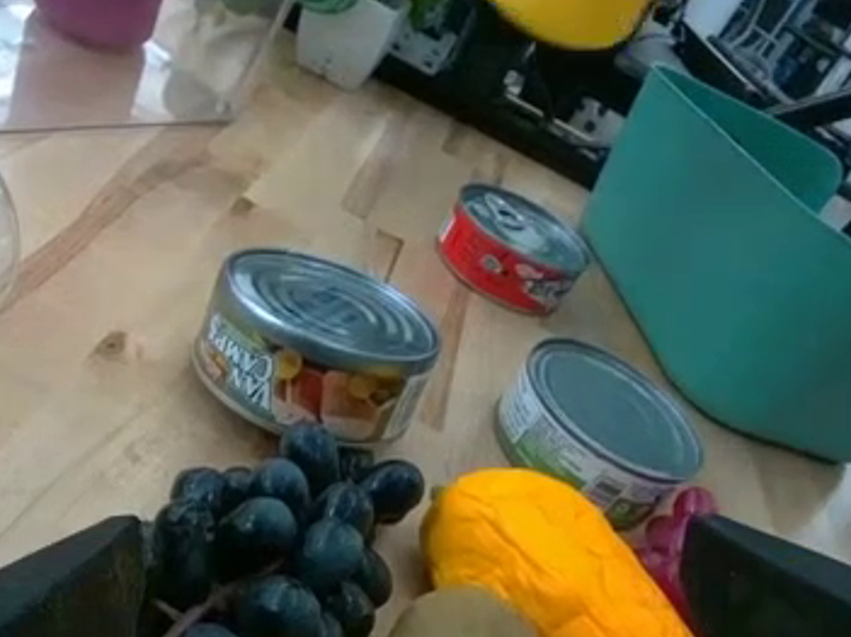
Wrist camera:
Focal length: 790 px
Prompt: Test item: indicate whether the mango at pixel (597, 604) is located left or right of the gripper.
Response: Right, as far as I can tell.

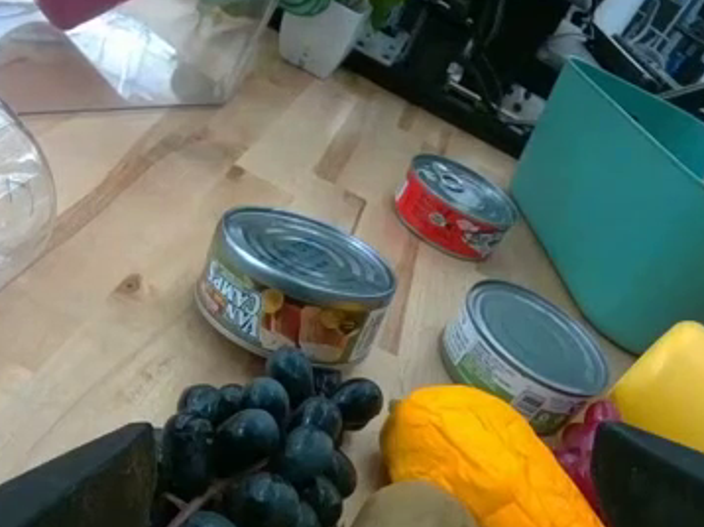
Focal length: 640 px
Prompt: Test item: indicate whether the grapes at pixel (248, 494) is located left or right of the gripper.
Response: Left, as far as I can tell.

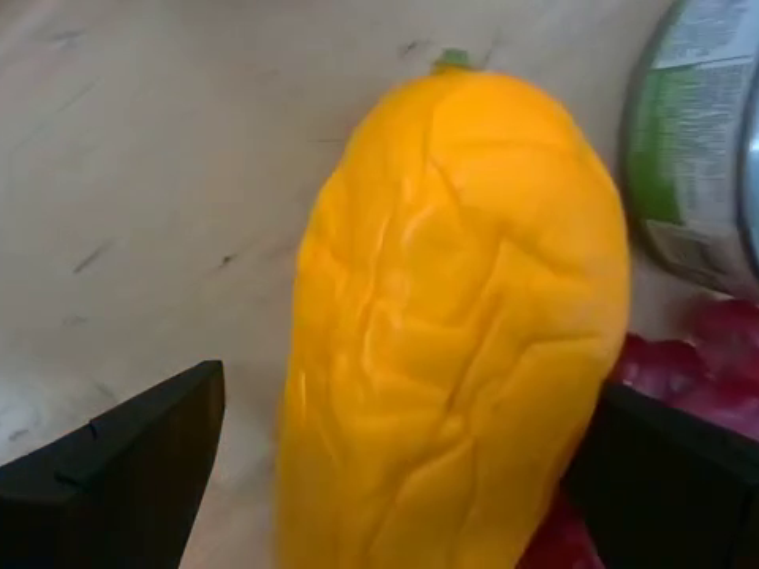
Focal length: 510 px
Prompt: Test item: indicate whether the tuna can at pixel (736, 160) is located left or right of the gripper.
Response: Right, as far as I can tell.

